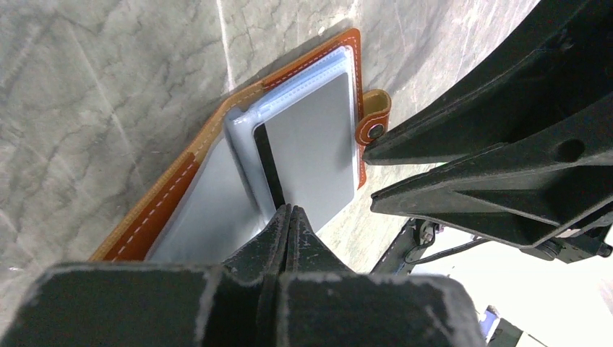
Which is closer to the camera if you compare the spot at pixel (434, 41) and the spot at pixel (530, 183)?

Looks like the spot at pixel (530, 183).

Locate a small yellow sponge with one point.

No small yellow sponge in view, so I can't say.

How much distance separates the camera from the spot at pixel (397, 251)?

Around 35.6 cm.

